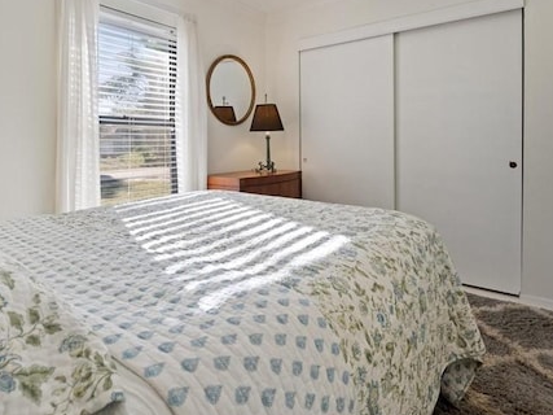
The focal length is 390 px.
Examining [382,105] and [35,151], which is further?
[382,105]

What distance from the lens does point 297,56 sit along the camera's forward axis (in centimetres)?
396

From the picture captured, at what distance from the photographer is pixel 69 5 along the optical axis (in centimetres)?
240

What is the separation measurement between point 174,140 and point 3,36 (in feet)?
4.58

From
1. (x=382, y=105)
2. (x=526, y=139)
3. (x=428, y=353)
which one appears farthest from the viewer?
(x=382, y=105)

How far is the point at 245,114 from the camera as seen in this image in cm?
395

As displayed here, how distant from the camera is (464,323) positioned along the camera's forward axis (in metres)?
1.65

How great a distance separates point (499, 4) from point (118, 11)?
2.80m

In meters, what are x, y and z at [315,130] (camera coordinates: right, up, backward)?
(0.39, 0.79, -3.95)

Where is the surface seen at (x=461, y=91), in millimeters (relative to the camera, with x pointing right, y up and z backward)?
(1448, 916, -3087)

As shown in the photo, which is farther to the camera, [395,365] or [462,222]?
[462,222]

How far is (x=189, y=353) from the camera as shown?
0.67 meters

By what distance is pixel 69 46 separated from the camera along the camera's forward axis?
242 cm

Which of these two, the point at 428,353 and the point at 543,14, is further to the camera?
the point at 543,14

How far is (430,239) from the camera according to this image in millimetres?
1621

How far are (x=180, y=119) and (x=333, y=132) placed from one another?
148 centimetres

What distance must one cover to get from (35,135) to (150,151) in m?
0.89

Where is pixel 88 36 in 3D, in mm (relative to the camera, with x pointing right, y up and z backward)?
(-1257, 1140, -2511)

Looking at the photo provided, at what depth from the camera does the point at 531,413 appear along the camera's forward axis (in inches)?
66.6

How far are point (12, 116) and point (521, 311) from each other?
3476 millimetres

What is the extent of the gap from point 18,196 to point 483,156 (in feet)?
10.6

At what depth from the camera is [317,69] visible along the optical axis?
384cm

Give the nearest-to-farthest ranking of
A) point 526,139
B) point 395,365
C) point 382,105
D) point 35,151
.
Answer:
point 395,365
point 35,151
point 526,139
point 382,105
